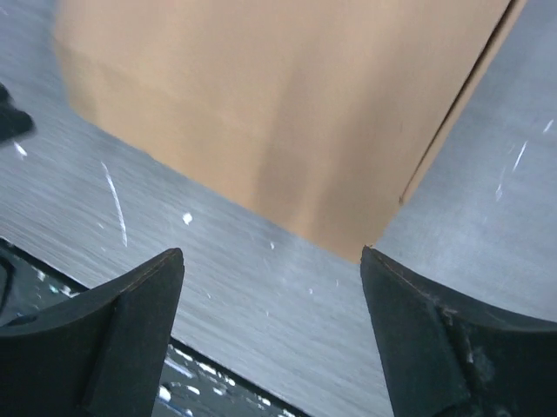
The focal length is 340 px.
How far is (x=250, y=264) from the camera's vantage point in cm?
29.5

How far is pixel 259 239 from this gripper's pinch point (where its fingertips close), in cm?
14.0

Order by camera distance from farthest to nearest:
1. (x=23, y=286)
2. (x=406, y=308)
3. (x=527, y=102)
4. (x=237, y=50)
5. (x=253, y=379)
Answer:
(x=23, y=286), (x=253, y=379), (x=527, y=102), (x=237, y=50), (x=406, y=308)

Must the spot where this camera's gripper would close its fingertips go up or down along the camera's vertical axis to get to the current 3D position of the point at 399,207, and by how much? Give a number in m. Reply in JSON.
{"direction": "up", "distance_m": 0.021}

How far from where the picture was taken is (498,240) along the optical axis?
0.802 ft

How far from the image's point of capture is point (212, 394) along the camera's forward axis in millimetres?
327

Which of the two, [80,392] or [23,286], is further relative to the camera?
[23,286]

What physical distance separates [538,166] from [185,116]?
0.240 metres

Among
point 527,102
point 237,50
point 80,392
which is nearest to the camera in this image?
point 80,392

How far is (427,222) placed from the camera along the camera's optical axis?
25.4 cm

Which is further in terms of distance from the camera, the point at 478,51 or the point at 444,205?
the point at 444,205

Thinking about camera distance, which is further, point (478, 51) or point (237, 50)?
point (237, 50)

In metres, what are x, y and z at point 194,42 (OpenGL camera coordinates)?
(-0.049, 0.106, -0.211)

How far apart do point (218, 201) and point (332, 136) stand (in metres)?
0.128

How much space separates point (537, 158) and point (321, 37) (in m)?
0.169

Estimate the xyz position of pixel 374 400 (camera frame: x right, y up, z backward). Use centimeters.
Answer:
(8.6, -16.0, -28.8)

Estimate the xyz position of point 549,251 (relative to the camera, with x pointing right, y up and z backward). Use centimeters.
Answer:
(19.4, -2.7, -23.7)

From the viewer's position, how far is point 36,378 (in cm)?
6.0

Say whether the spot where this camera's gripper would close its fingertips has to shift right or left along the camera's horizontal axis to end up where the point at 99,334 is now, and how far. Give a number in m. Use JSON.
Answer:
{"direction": "left", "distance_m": 0.039}

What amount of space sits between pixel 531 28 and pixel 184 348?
1.221 ft

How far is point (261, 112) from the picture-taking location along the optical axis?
20.9cm

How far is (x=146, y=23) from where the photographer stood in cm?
21.5

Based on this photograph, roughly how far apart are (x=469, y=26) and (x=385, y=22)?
0.043m

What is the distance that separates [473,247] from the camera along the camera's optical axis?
249 mm

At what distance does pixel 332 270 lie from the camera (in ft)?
0.913

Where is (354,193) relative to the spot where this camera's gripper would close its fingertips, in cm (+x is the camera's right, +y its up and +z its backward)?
(5.0, 2.9, -5.5)

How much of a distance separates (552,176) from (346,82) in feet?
0.525
